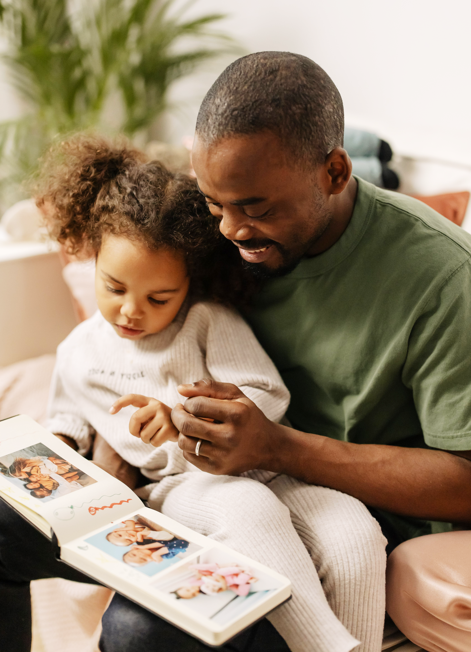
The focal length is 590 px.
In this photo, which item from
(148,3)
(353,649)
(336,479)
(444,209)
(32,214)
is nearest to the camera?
(353,649)

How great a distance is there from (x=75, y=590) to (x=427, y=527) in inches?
26.8

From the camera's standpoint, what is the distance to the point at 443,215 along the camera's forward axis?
4.78 feet

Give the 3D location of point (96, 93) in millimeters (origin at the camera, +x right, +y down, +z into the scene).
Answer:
(-601, -1007, 2580)

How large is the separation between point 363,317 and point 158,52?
199cm

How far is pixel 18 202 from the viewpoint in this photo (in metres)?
2.80

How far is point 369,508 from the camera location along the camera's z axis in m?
1.04

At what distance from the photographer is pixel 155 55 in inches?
99.6

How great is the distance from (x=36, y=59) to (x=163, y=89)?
53 centimetres

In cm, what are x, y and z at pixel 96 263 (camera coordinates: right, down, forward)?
(-26, -12, 111)

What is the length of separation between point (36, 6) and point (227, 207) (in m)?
2.16

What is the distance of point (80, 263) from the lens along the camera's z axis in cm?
138

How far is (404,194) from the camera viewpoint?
1.07 metres

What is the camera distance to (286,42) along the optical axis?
209cm

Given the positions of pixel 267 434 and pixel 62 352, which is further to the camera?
pixel 62 352

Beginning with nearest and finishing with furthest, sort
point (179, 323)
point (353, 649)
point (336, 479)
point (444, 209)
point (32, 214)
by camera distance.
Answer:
point (353, 649), point (336, 479), point (179, 323), point (444, 209), point (32, 214)

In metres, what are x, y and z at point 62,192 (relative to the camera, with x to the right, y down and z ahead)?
(-0.33, -0.26, 1.14)

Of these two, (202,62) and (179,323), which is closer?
(179,323)

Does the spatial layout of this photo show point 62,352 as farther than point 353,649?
Yes

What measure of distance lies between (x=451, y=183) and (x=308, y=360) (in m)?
0.80

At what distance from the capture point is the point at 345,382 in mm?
1025

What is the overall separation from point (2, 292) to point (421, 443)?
1235 mm

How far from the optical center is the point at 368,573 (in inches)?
32.6
